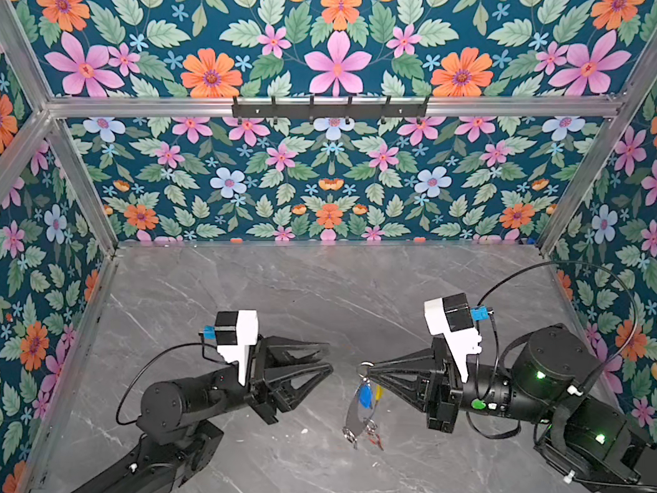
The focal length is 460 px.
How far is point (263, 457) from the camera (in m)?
0.880
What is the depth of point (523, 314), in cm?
109.3
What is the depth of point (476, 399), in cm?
51.0
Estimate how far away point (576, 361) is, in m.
0.445
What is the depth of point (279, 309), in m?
1.099
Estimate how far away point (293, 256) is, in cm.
120.5
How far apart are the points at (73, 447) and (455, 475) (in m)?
0.740
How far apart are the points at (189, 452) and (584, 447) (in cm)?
44.5
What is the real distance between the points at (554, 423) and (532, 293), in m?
0.725
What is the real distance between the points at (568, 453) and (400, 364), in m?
0.189
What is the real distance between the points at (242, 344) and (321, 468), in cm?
45.6
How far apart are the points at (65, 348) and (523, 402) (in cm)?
98.5
